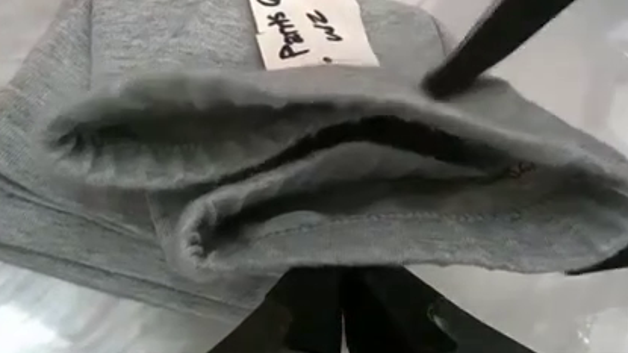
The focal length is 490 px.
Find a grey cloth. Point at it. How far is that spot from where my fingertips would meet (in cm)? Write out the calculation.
Where the fingertips would meet: at (338, 260), depth ≈ 11.0 cm
Grey cloth: at (179, 171), depth ≈ 10.3 cm
Forward = object depth - fingertip depth = 10.3 - 11.0 = -0.7 cm
Right of the fingertips ≈ -3.4 cm
Down from the fingertips ≈ -2.0 cm
Distance = √(forward² + right² + down²) = √((-0.7)² + (-3.4)² + (-2.0)²) = 4.0 cm
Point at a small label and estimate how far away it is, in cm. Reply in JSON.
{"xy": [310, 31], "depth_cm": 14.9}
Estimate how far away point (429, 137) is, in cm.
9.7
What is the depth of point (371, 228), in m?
0.098
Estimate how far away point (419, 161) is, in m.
0.100
